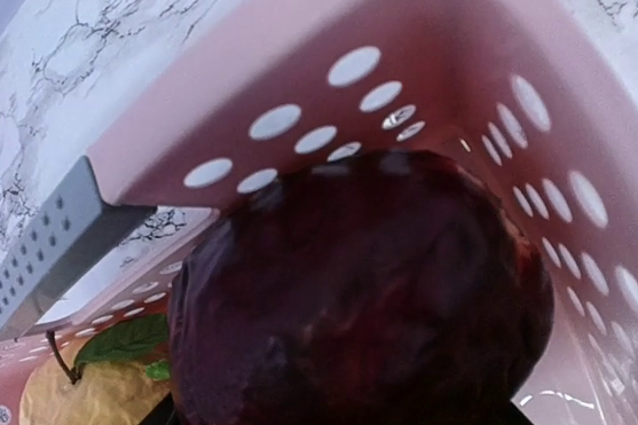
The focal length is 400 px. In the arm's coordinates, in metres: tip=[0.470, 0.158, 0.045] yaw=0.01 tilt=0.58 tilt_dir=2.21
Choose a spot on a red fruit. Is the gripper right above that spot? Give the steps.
Red fruit: pixel (360, 315)
Going straight down, the gripper lands at: (323, 397)
Offset right in the picture ≈ 0.018 m
Offset up in the picture ≈ 0.033 m
Picture right, in the arm's axes = (cos(yaw), sin(yaw)) = (cos(0.01), sin(0.01)) = (1.000, 0.010)
Picture up, in the arm's axes = (-sin(yaw), cos(yaw)) = (-0.010, 1.000)
Move = offset right × picture right + offset up × picture up = 0.018 × (1.000, 0.010) + 0.033 × (-0.010, 1.000) = (0.018, 0.033) m
New position = tip + move = (0.470, 0.158) + (0.018, 0.033) = (0.488, 0.191) m
Distance to move = √(0.018² + 0.033²) = 0.038 m
Lined up (within 0.02 m)? 0.038 ≥ 0.02, so no
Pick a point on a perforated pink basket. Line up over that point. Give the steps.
Perforated pink basket: pixel (409, 37)
Going straight down, the gripper lands at: (323, 397)
Offset right in the picture ≈ 0.027 m
Offset up in the picture ≈ 0.076 m
Picture right, in the arm's axes = (cos(yaw), sin(yaw)) = (cos(0.01), sin(0.01)) = (1.000, 0.010)
Picture up, in the arm's axes = (-sin(yaw), cos(yaw)) = (-0.010, 1.000)
Move = offset right × picture right + offset up × picture up = 0.027 × (1.000, 0.010) + 0.076 × (-0.010, 1.000) = (0.026, 0.076) m
New position = tip + move = (0.470, 0.158) + (0.026, 0.076) = (0.496, 0.234) m
Distance to move = √(0.026² + 0.076²) = 0.080 m
Lined up before moving (within 0.02 m)? 0.080 ≥ 0.02, so no
